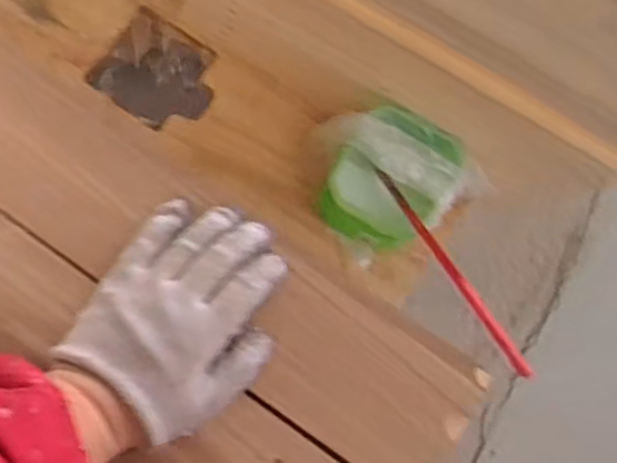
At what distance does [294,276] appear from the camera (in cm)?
48.7

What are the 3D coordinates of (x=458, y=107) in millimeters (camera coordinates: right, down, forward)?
(103, -89, 552)

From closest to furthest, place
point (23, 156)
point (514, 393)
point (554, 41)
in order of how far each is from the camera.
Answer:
point (23, 156), point (554, 41), point (514, 393)

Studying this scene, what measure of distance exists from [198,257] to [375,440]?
15.8 centimetres

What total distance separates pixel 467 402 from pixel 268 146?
0.276 meters

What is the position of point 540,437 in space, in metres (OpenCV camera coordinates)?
(0.413, 0.375, 1.471)

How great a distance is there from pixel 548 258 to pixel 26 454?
4.692 feet

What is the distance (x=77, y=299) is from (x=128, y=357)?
71 millimetres

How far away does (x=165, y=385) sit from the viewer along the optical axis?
15.99 inches

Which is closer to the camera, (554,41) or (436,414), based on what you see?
(436,414)

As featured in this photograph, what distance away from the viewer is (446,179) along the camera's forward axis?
0.582m

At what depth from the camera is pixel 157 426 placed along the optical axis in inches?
16.12

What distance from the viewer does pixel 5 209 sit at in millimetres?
462

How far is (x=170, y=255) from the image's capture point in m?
0.444

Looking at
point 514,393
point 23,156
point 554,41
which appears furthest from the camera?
point 514,393

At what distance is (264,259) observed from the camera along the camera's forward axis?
18.29 inches

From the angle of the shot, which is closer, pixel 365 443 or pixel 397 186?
pixel 365 443

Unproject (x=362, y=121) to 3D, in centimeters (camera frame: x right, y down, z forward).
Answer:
(3.8, -8.3, 57.5)

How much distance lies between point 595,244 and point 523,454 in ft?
1.407

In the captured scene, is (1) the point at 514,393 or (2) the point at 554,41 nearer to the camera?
(2) the point at 554,41

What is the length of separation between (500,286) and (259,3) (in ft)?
3.612

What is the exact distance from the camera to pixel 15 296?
0.449 metres

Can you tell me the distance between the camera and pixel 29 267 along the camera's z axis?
45.5cm
